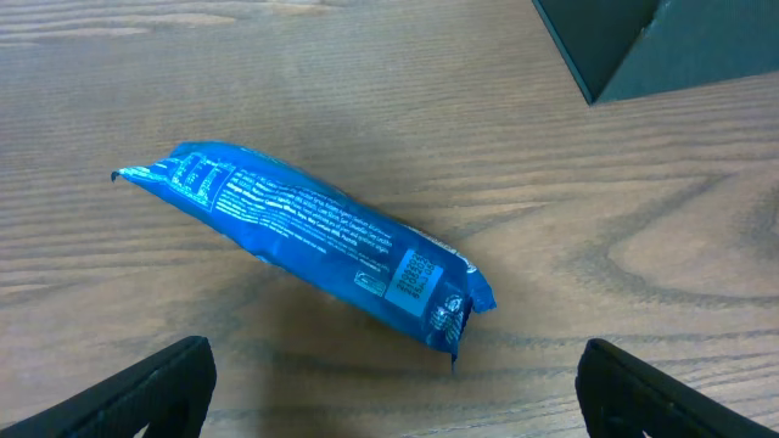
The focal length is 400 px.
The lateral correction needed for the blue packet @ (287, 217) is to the left.
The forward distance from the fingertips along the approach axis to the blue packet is 3.5 in.
